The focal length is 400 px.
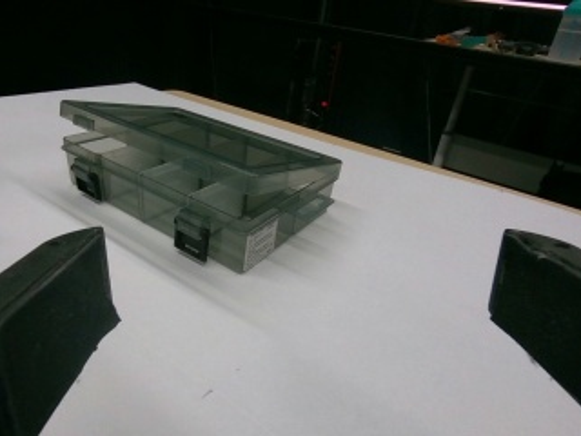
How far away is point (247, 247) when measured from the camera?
246 mm

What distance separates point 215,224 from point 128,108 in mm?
184

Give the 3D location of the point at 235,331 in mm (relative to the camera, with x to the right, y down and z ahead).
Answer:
(-31, 62, 215)

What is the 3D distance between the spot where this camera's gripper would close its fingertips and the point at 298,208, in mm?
163

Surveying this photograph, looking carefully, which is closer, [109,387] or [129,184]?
[109,387]

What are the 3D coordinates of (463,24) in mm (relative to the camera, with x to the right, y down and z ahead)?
(686, -768, 1601)

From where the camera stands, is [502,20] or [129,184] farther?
[502,20]

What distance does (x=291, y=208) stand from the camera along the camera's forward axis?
0.272m

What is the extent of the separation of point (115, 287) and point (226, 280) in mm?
67

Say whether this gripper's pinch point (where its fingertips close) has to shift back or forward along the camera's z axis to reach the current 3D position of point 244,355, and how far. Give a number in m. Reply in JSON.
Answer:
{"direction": "forward", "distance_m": 0.090}

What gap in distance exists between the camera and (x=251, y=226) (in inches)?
9.41

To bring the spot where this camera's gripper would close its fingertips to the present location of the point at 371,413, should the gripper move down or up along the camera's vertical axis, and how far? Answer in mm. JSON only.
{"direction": "down", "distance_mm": 84}

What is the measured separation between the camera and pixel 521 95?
5.588 feet

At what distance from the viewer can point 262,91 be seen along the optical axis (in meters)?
1.920

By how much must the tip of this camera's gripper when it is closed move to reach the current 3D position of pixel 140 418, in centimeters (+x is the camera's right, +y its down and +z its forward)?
(-6.6, 7.9, 5.1)

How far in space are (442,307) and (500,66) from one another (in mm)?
1032

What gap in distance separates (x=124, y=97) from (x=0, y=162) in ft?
0.911

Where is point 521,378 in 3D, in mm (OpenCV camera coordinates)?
(123, 86, 217)

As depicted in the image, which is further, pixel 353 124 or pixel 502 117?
pixel 353 124

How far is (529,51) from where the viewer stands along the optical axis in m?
1.180

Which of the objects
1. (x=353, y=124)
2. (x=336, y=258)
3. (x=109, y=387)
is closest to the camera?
(x=109, y=387)

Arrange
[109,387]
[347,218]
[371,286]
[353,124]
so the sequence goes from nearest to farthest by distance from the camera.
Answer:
[109,387] → [371,286] → [347,218] → [353,124]

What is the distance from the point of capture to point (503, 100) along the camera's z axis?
1724 mm

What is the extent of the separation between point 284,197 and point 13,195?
220 mm

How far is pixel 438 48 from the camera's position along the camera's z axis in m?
1.103

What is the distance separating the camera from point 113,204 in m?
0.308

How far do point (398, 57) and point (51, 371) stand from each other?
1.967 metres
